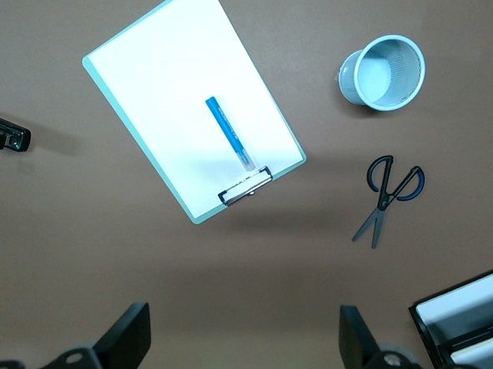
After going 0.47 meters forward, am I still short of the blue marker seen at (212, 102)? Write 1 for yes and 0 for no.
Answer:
0
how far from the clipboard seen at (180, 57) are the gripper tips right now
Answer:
Looks like 43.6 centimeters.
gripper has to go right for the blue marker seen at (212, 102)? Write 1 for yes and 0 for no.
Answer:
0
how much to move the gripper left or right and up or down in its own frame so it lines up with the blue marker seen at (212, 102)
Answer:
It's 7.2 centimeters left and 16.3 centimeters up.
